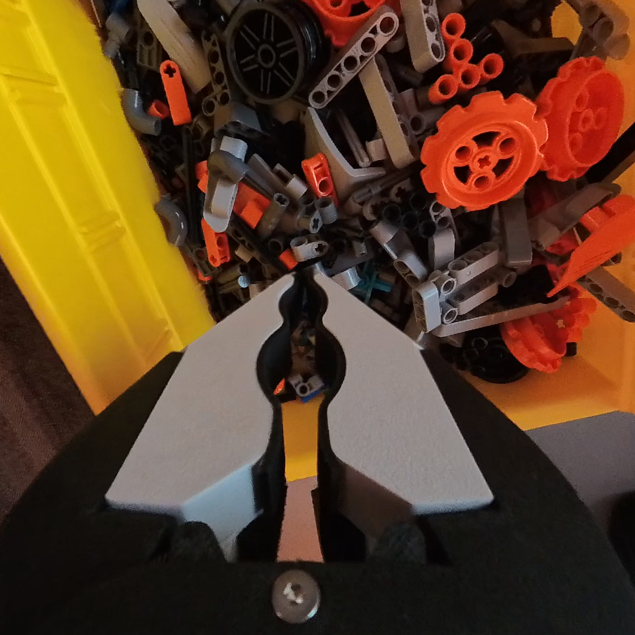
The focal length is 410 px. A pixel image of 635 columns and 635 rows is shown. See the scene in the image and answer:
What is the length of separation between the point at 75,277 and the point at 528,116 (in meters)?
0.151

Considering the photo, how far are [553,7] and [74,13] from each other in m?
0.185

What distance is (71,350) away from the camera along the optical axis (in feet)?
0.393

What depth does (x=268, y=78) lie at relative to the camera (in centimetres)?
14.5

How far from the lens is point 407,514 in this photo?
2.53 inches

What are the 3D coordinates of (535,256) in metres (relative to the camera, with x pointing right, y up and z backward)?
(0.094, 0.027, -0.179)

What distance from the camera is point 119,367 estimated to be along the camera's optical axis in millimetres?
139

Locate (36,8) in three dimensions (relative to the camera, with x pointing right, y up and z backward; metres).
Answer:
(-0.091, 0.100, -0.128)

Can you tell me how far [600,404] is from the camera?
0.659 ft

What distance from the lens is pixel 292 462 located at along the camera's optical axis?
21.0cm

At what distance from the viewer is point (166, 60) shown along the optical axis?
168 mm

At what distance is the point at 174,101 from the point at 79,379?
0.386ft

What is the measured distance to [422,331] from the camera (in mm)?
174

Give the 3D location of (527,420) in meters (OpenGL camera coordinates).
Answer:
(0.103, -0.050, -0.203)

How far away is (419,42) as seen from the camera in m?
0.132

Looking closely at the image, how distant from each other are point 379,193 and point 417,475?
11.8cm

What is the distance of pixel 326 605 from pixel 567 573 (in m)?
0.034
